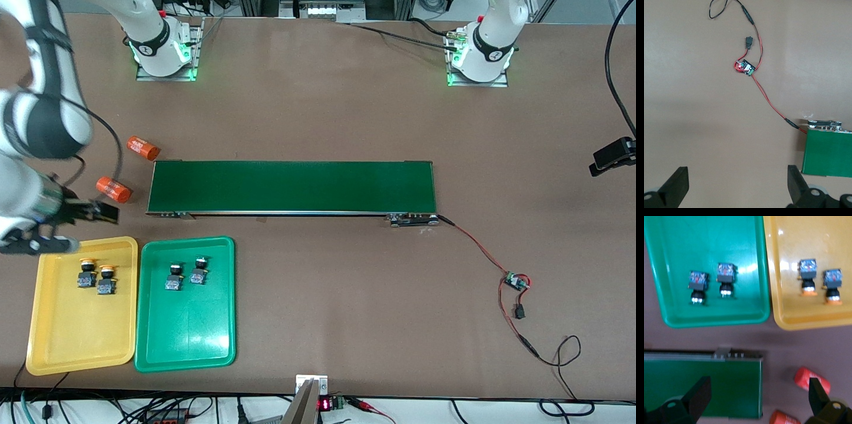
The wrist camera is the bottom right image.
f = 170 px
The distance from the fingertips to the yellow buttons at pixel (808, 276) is 10.4 in.
